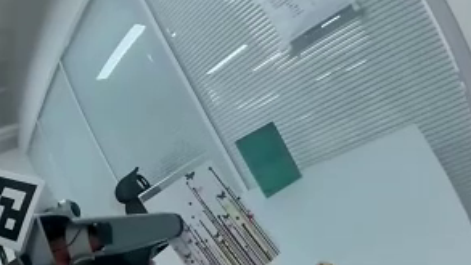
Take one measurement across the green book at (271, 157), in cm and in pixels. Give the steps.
True size ≈ 16.4 cm
Edges: (251, 169), (287, 149)
Size in the image = √((287 - 251)² + (169 - 149)²) = 41 px
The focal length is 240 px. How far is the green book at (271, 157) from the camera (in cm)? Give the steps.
Depth = focal length × true size / size in the image = 240 × 16.4 / 41 = 96.0 cm
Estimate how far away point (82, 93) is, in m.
1.720
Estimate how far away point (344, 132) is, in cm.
96.1
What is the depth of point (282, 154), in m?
0.938
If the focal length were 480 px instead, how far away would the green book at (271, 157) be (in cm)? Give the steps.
Depth = focal length × true size / size in the image = 480 × 16.4 / 41 = 192.0 cm
